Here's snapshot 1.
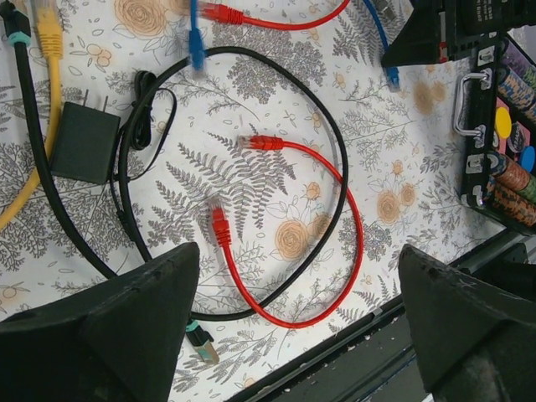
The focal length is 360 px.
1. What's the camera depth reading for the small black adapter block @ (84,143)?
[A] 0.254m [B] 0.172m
A
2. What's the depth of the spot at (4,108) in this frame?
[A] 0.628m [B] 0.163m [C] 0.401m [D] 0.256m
D
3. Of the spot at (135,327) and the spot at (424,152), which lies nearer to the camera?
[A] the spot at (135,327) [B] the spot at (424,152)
A
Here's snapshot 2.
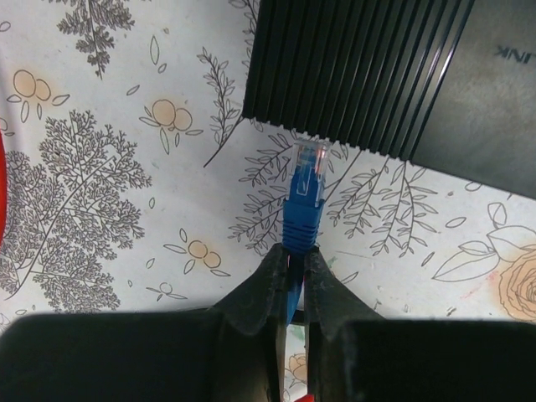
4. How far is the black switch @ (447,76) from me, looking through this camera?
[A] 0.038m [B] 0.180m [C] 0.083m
C
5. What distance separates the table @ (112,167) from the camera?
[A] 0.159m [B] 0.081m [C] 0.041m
A
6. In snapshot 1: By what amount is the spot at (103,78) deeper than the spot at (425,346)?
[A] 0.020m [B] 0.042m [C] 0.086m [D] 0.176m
D
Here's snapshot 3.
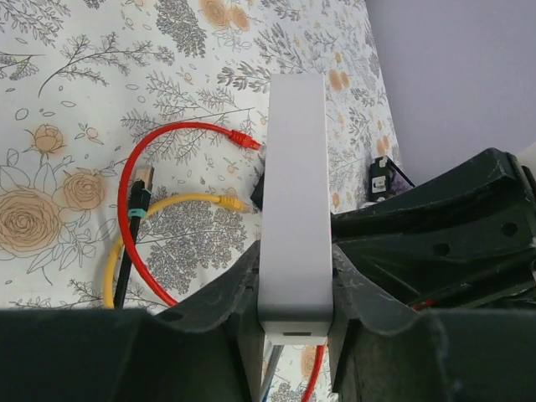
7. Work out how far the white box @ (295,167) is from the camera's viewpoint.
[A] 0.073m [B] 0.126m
B
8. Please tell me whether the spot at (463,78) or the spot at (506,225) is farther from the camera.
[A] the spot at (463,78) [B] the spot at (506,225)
A
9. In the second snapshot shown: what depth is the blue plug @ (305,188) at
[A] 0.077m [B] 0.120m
B
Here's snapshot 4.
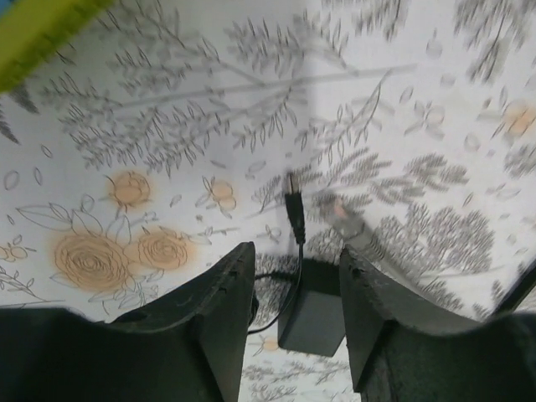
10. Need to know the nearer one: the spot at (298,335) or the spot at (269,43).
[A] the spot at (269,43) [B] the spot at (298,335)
A
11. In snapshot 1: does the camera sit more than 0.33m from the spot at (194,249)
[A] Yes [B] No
B
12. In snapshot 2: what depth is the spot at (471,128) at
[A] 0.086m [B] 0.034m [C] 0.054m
A
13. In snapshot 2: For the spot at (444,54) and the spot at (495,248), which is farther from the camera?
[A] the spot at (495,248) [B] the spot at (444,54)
A
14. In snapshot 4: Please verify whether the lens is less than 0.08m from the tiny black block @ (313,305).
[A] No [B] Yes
A
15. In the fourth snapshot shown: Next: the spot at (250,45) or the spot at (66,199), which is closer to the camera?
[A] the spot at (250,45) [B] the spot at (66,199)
A
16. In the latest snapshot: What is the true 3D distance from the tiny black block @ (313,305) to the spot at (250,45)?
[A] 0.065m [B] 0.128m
B
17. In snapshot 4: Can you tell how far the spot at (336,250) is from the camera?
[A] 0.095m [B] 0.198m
B
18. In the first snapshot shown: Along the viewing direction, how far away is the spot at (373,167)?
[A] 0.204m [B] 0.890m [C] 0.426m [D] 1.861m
C
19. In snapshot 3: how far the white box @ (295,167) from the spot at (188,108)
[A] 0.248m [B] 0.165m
A
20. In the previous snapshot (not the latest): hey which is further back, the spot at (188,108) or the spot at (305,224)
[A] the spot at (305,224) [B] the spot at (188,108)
B
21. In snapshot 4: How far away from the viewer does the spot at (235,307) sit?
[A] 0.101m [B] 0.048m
A
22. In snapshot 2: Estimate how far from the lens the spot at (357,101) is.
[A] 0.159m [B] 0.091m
B
